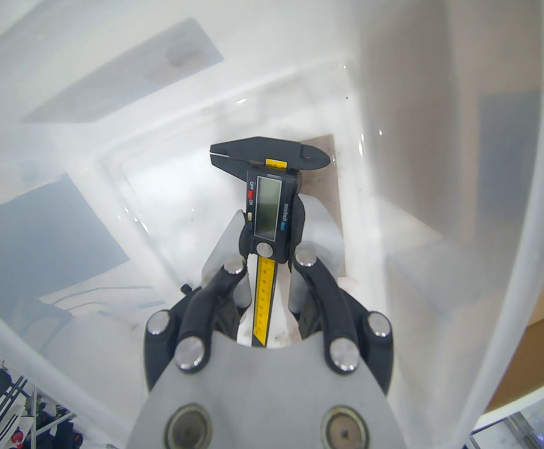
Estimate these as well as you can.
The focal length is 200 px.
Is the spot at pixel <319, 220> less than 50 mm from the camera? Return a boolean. false
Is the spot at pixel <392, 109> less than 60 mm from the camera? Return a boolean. false
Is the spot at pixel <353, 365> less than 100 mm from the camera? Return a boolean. true
